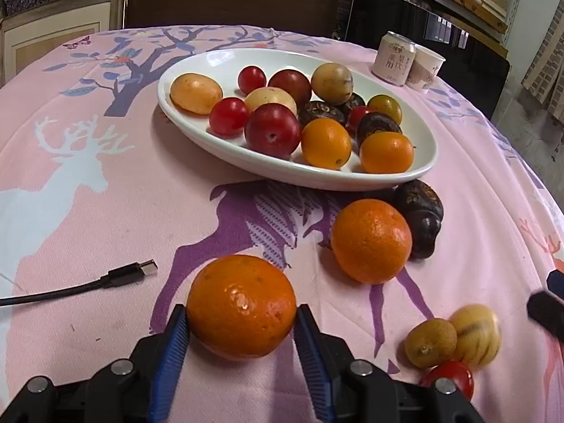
Of the heavier orange at pixel (x=385, y=152) and the cup at pixel (x=427, y=62), the one with the larger depth is the cup.
The real width of the round orange at pixel (x=240, y=301) is roughly 4 centimeters.
A string stretched from the striped yellow fruit at pixel (x=477, y=325) to the cup at pixel (x=427, y=62) would measure 48 centimeters.
